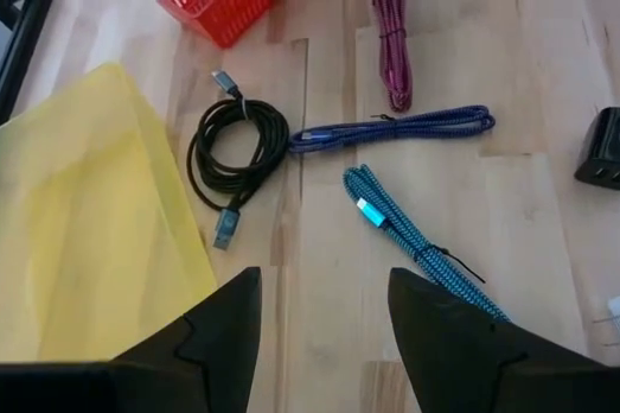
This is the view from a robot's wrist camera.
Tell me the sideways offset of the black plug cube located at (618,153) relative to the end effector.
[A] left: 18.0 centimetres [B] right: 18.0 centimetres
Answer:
[B]
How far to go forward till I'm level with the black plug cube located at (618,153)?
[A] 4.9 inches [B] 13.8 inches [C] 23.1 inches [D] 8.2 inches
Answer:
[A]
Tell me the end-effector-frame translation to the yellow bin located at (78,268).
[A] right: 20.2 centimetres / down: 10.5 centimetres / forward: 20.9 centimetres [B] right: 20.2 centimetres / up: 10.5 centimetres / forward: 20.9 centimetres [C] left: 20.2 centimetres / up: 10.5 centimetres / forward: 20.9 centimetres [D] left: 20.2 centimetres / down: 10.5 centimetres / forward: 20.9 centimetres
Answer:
[D]
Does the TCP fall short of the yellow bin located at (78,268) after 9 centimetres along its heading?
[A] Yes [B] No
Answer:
[A]
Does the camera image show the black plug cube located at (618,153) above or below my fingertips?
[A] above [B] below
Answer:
[A]
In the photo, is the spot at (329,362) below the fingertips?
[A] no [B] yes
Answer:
[B]
